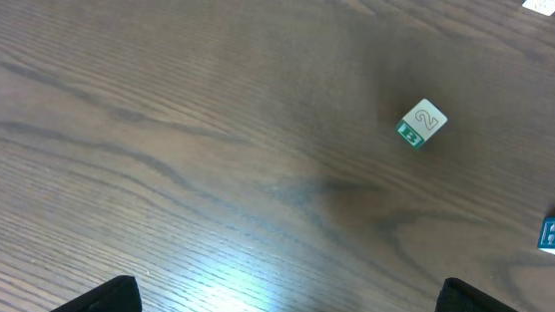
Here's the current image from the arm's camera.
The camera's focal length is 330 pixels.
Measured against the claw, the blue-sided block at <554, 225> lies right.
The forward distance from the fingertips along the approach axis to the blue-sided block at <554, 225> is 17.0cm.
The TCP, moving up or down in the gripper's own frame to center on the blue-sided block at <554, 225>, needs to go 9.1cm down.
